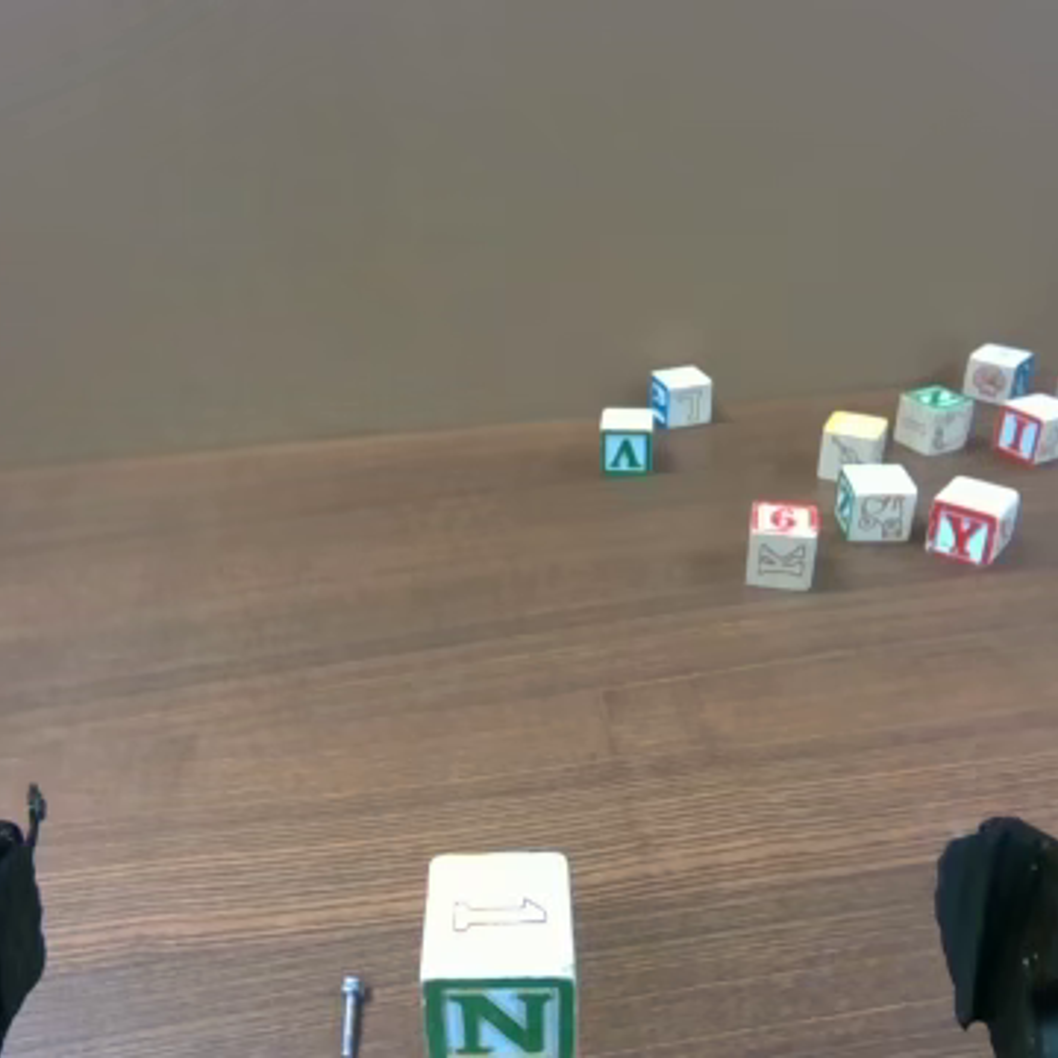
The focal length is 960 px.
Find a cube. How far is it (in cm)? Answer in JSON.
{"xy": [971, 509], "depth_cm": 44.9}
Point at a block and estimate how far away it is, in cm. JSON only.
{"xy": [495, 936], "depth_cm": 18.8}
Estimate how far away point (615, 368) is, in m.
0.63
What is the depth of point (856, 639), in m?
0.41
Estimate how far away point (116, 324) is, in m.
0.58
